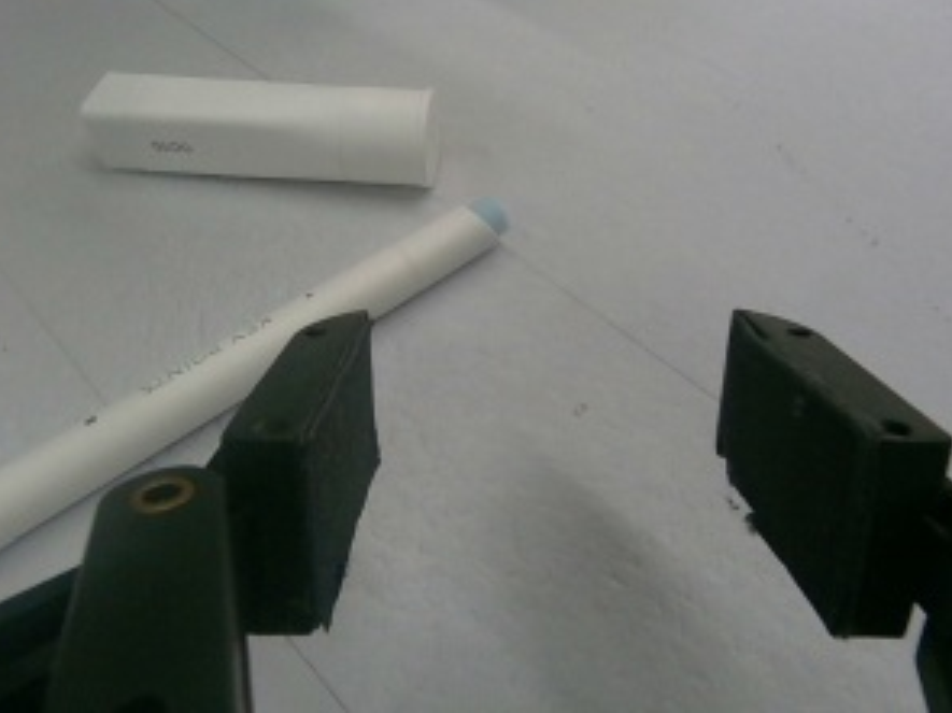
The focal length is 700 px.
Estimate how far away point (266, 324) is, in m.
0.145
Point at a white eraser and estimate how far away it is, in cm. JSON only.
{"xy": [256, 130], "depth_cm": 17.3}
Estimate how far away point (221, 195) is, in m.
0.184
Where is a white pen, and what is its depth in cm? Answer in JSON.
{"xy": [192, 379], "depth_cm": 13.7}
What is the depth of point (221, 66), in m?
0.221
